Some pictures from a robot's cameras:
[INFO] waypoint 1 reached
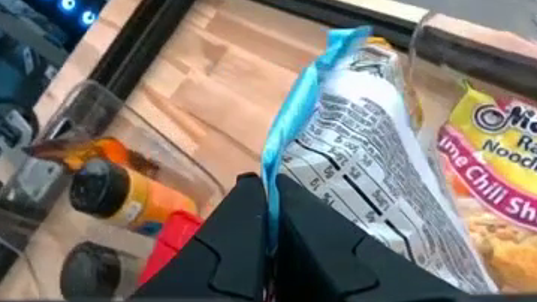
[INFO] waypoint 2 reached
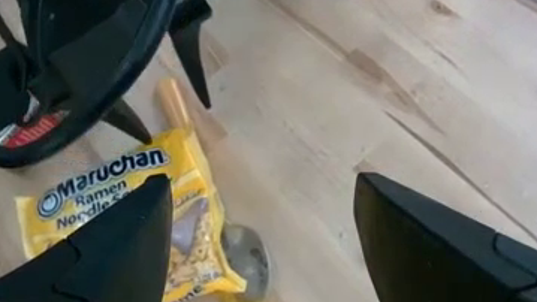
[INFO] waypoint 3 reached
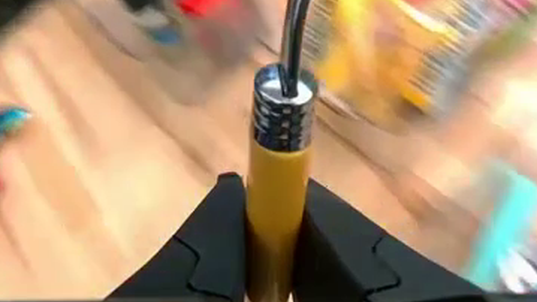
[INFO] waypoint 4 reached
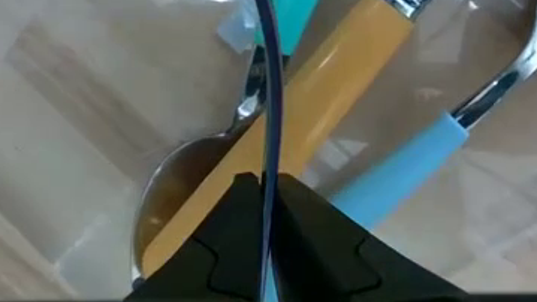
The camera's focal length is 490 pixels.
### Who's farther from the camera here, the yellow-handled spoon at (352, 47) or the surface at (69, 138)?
It would be the surface at (69, 138).

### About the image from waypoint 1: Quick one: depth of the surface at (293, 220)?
Around 8.6 cm.

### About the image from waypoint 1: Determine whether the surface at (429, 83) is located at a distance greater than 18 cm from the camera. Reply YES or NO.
YES

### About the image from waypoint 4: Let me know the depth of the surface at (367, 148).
That's 13.1 cm.

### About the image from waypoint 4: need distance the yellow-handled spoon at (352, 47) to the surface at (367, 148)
Roughly 3.3 cm.

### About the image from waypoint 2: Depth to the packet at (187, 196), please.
That's 31.4 cm.

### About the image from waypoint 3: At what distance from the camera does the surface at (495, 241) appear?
Its depth is about 37.6 cm.

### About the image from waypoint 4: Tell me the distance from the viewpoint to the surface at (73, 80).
13.6 cm from the camera.

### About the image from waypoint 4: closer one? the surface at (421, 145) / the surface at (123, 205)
Going with the surface at (421, 145).

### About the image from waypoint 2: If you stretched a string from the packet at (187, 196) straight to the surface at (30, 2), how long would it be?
About 15.3 cm.

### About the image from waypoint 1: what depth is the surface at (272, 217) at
It's roughly 9.1 cm from the lens.

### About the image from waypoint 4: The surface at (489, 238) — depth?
Around 13.7 cm.

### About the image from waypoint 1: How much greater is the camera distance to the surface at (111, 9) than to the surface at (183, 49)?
The surface at (111, 9) is 12.3 cm farther back.

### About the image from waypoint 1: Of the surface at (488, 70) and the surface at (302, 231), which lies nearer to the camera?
The surface at (302, 231) is nearer.

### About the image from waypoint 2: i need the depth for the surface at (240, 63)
Somewhere near 37.5 cm.

